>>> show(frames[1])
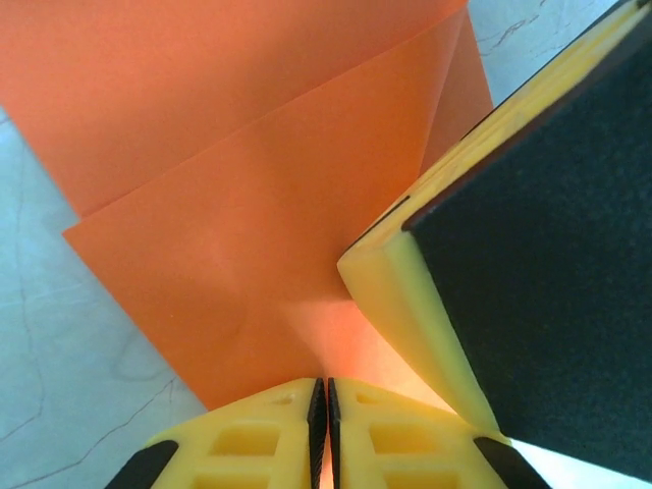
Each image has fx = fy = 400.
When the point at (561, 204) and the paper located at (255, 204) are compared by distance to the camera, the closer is the point at (561, 204).
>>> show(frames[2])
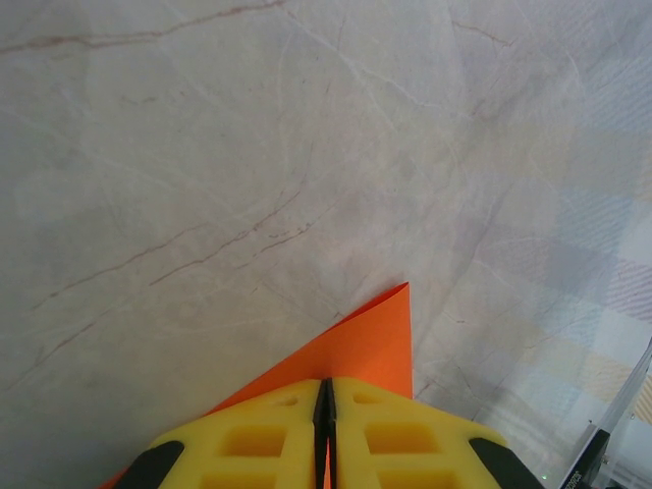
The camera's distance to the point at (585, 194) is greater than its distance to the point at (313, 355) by 0.09 m.
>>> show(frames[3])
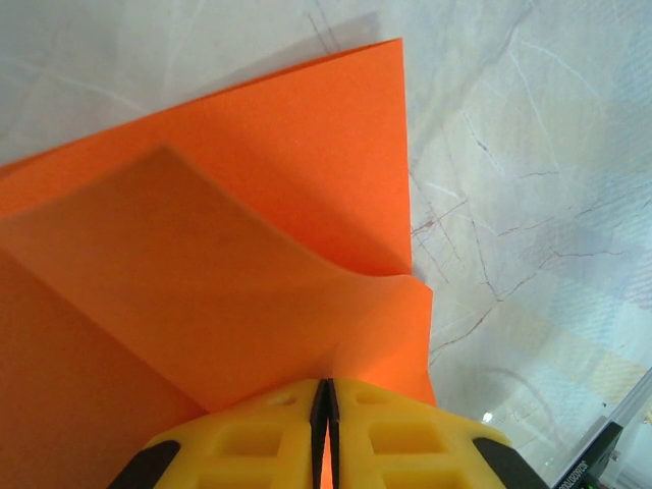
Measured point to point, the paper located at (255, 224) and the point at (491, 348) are 0.12 m apart.
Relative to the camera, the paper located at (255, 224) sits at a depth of 0.06 m.
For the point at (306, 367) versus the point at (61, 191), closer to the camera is the point at (61, 191).
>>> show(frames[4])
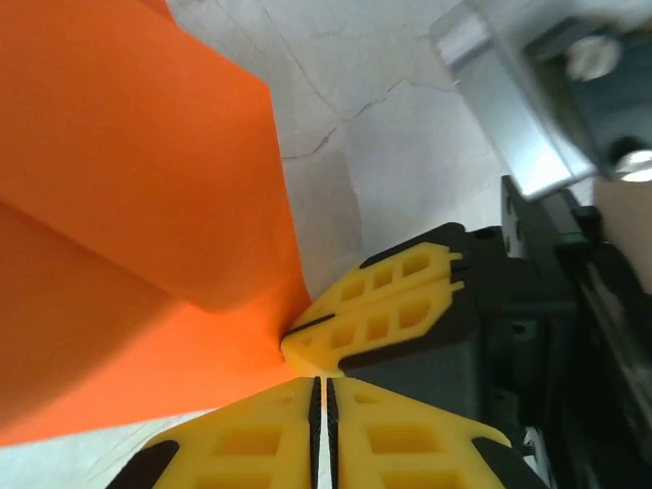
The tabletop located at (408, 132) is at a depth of 0.16 m.
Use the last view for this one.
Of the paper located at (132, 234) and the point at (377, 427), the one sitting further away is the paper located at (132, 234).
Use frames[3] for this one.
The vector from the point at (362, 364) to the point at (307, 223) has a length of 0.04 m.
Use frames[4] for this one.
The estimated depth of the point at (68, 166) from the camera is 0.08 m.
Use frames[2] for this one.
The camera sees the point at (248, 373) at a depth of 0.08 m.
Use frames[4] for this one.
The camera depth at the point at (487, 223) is 0.23 m.
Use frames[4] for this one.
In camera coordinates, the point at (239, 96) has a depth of 0.10 m.
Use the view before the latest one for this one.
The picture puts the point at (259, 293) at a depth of 0.07 m.
